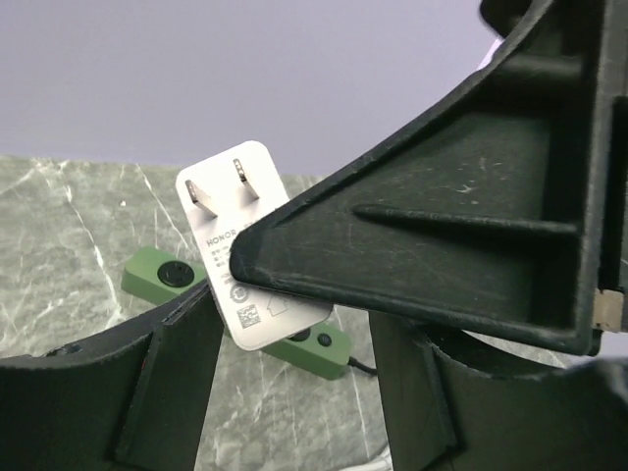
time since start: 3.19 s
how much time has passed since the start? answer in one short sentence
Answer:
it's been 3.19 s since the start.
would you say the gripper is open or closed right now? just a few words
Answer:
closed around an object
closer one? the green power strip at 162,276 / the surface at 96,135
Answer:
That would be the green power strip at 162,276.
how far away is the spot at 221,210 from the camera in this shot
Answer:
It's about 0.107 m away.
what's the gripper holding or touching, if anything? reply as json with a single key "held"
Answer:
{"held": "white charger with two metal prongs"}
In terms of distance to the camera, which is greater: the surface at 385,346 or the surface at 277,418?
Answer:
The surface at 277,418 is more distant.
Camera-to-surface at 585,231 range?
Answer:
The depth is 0.073 m.
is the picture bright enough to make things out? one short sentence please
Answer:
yes, it's lit well enough to see things clearly.
